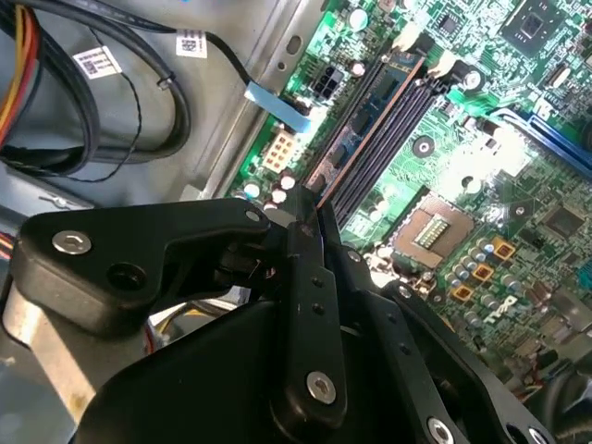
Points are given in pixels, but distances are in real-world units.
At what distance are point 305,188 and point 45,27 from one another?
15.0cm

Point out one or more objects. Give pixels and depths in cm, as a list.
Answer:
- motherboard (518, 149): 19.9 cm
- ram (363, 129): 19.1 cm

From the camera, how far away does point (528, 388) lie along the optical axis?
0.233 meters

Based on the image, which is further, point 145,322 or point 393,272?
point 393,272

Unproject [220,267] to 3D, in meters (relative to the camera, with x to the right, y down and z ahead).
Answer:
(-0.022, 0.014, 0.107)

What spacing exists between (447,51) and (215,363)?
16.1 cm

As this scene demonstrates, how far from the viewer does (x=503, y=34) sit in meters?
0.174

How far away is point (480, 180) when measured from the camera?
0.207 m

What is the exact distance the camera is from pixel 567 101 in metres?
0.187

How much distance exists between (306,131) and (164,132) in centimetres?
8.6

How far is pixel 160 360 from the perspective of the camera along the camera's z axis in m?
0.063

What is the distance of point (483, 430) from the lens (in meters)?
0.078

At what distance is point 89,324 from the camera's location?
6.4cm

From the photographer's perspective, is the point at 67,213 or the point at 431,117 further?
the point at 431,117

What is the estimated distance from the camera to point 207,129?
203mm

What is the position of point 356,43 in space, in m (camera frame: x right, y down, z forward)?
(0.029, -0.084, 0.172)

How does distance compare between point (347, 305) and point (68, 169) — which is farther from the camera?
point (68, 169)

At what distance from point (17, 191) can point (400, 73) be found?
0.179 m
